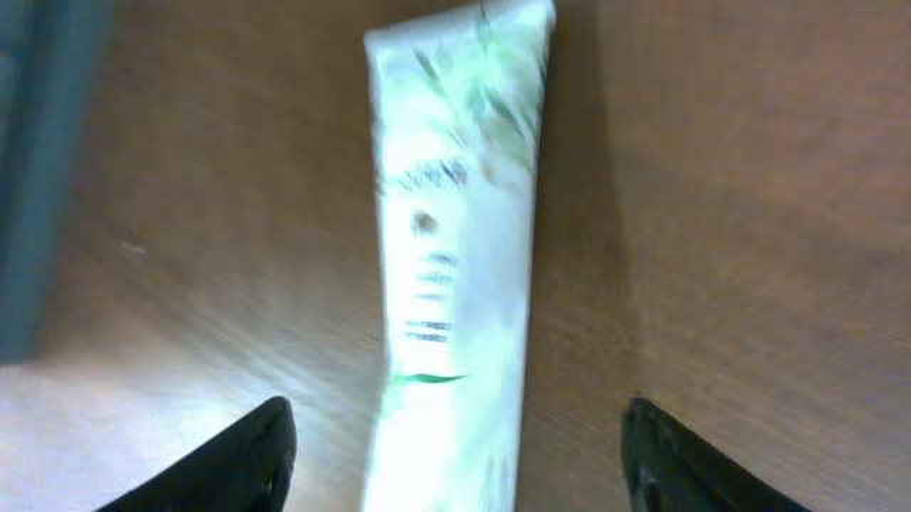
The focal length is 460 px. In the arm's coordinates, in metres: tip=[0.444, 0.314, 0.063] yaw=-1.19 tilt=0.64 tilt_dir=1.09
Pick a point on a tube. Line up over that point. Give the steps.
Tube: pixel (460, 59)
Where the gripper would land: (544, 362)
Gap right in the picture ≈ -0.021 m
Gap up in the picture ≈ 0.102 m
Picture right, in the arm's axes = (cos(yaw), sin(yaw)) = (cos(-1.19), sin(-1.19)) = (0.372, -0.928)
Picture up, in the arm's axes = (-sin(yaw), cos(yaw)) = (0.928, 0.372)
Move = gap right × picture right + gap up × picture up = -0.021 × (0.372, -0.928) + 0.102 × (0.928, 0.372) = (0.087, 0.057) m
New position = tip + move = (0.444, 0.314) + (0.087, 0.057) = (0.531, 0.371) m
Length of the move = √(0.087² + 0.057²) = 0.104 m
Lined up to begin with (within 0.02 m)? 0.104 ≥ 0.02, so no
